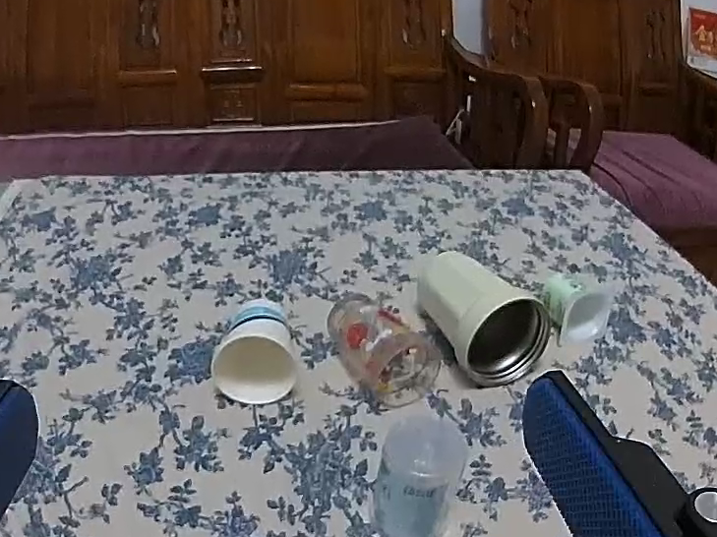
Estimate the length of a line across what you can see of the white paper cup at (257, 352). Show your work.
Actual span ≈ 6.8 cm
Edge pixels: (224, 336), (297, 373)
Apparent span = √((297 - 224)² + (373 - 336)²) = 82 px
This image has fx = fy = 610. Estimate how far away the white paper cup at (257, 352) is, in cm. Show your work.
Distance = focal length · actual span / apparent span = 610 · 6.8 / 82 = 50.6 cm
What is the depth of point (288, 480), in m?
0.425
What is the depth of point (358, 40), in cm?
155.7
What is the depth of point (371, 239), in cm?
77.4
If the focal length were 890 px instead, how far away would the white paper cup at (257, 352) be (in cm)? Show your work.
Distance = focal length · actual span / apparent span = 890 · 6.8 / 82 = 73.8 cm
